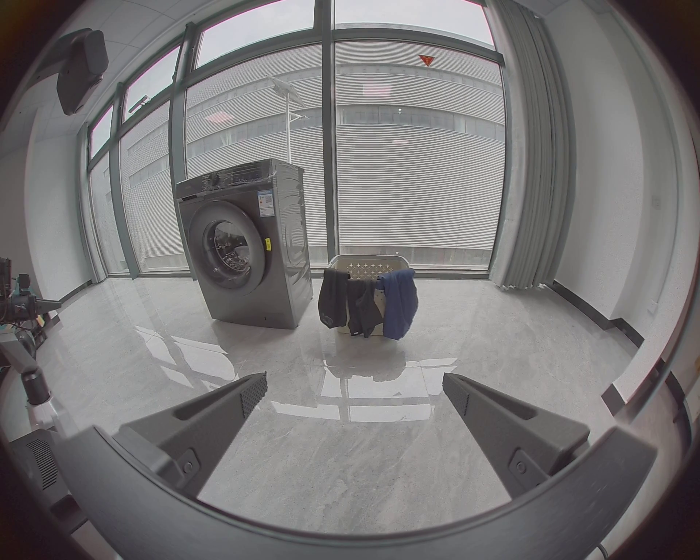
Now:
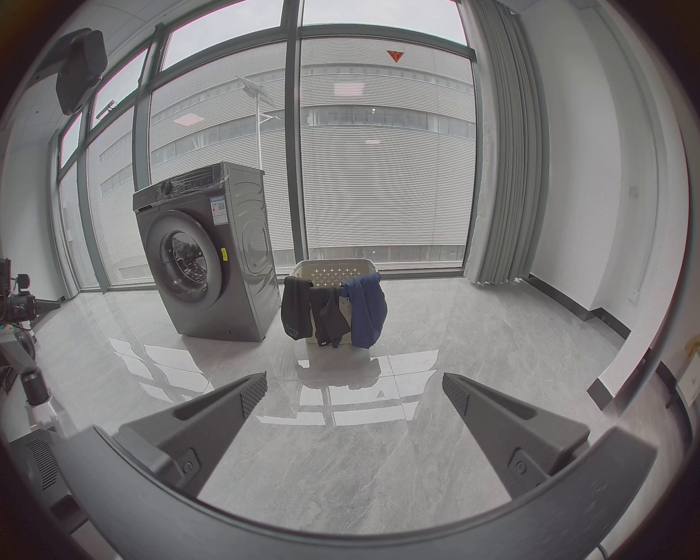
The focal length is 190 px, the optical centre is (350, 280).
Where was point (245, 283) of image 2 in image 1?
[285, 273]
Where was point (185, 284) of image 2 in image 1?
[225, 271]
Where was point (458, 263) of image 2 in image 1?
[484, 266]
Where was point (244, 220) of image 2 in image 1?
[286, 214]
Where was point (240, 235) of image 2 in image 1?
[284, 228]
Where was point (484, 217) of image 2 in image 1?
[511, 221]
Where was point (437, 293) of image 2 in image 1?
[463, 294]
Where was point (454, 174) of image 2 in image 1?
[483, 177]
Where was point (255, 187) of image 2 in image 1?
[294, 183]
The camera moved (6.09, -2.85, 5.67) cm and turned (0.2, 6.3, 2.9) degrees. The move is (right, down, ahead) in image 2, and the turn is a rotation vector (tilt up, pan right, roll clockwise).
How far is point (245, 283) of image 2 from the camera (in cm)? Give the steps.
In image 1: (285, 273)
Lens distortion: too large to triangulate
Depth ≈ 74.9 cm
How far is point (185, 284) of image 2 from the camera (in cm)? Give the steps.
In image 1: (225, 271)
Lens distortion: too large to triangulate
Depth ≈ 76.1 cm
